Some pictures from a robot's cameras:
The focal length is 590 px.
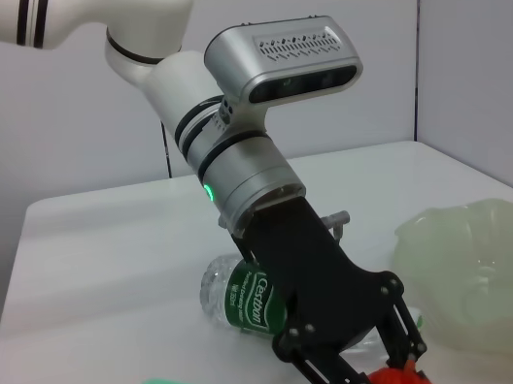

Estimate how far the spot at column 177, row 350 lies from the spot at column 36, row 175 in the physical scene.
45.8 cm.
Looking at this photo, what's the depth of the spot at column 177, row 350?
48.7 cm.
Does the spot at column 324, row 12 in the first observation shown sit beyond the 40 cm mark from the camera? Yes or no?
Yes.
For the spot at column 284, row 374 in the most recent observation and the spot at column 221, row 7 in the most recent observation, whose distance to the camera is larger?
The spot at column 221, row 7 in the most recent observation.
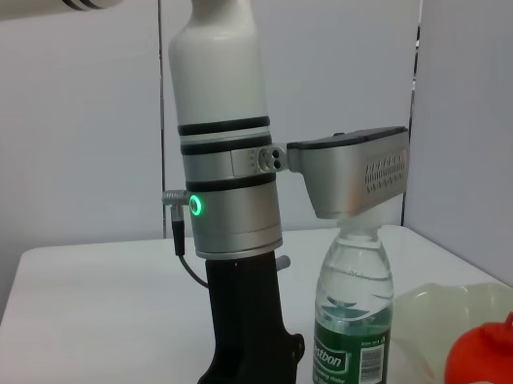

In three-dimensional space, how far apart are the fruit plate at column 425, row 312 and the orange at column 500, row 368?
12.2 cm.
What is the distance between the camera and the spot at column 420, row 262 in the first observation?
52.2 cm.
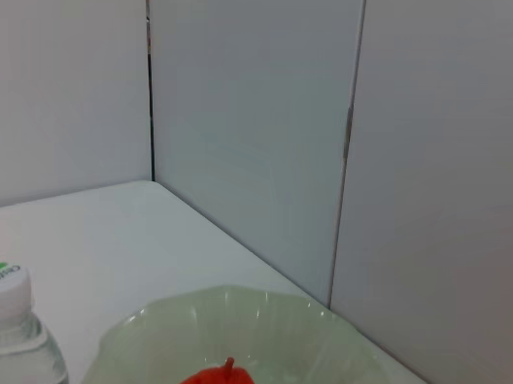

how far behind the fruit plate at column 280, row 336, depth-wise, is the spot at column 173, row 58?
26.1 cm.
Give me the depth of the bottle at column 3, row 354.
31.3 cm.
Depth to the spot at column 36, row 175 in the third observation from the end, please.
84.3 cm.
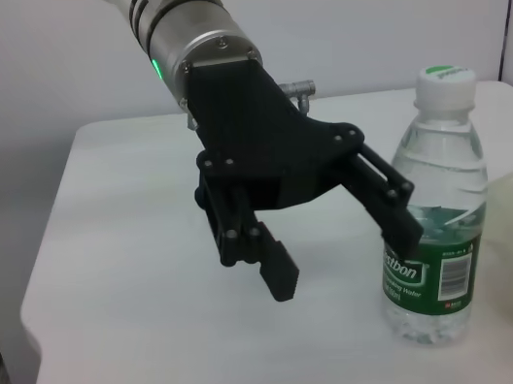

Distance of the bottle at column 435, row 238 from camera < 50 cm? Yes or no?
Yes.
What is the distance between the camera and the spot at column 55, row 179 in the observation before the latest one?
81.9 cm.
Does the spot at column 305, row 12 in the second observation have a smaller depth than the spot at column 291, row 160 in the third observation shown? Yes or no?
No.
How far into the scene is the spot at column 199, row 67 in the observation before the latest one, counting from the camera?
72.0 cm.
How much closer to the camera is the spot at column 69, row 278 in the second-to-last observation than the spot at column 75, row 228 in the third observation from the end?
23.9 cm.
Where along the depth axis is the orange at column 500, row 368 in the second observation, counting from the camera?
45.7 cm.
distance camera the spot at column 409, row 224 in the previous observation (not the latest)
48.7 cm.
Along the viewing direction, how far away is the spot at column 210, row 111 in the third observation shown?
72.1 cm.
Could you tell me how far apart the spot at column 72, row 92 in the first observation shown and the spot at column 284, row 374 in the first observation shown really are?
53.3 cm.
